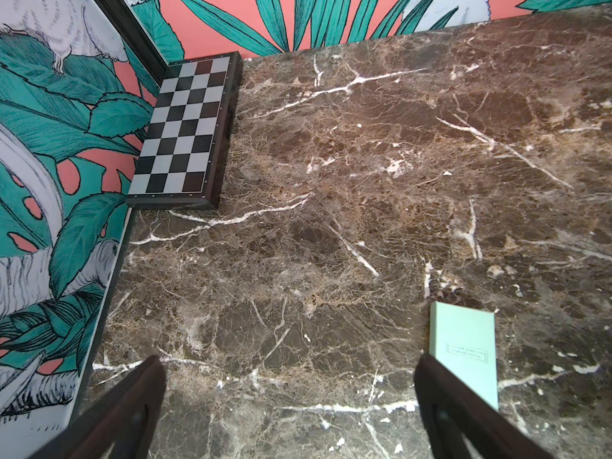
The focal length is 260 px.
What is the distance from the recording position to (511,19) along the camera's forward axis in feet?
1.375

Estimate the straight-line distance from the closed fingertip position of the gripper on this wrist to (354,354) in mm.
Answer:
223

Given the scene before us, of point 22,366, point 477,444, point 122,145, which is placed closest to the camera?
point 477,444

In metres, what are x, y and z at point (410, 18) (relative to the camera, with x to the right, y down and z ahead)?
(0.178, -0.341, 0.451)

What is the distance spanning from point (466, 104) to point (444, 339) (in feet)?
1.002

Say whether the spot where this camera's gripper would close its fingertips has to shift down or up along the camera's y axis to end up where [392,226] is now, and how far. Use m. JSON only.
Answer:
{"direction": "up", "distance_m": 0.052}

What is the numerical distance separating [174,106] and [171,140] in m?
0.072

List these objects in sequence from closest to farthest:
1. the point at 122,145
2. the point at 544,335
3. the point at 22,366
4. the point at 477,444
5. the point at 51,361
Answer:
the point at 477,444 → the point at 544,335 → the point at 22,366 → the point at 51,361 → the point at 122,145

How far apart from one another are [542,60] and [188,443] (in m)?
0.656

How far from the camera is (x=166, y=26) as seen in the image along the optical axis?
1.483 ft

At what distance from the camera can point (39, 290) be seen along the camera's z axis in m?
0.316

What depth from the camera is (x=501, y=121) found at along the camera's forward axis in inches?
14.33

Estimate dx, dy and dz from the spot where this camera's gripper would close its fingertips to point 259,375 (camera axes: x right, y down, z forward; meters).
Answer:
(-0.048, 0.110, 0.204)

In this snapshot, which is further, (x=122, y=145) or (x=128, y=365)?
(x=122, y=145)

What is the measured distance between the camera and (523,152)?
345mm

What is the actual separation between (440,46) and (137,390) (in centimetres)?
54.2

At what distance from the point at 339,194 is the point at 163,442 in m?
0.353

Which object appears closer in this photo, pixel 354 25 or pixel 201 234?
pixel 201 234

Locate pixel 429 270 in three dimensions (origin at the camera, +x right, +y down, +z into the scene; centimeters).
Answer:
(14.2, 4.4, 31.4)

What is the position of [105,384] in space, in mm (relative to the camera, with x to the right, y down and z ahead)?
(-261, 188, 319)

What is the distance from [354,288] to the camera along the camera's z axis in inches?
12.54

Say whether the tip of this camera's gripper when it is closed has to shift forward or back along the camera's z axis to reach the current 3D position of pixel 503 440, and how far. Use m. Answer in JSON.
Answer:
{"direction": "back", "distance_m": 0.033}

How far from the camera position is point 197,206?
14.78 inches

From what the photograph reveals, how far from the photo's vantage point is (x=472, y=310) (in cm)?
27.0

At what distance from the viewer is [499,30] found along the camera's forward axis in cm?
41.6

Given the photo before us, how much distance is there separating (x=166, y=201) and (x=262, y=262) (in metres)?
0.170

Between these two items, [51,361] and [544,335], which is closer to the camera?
[544,335]
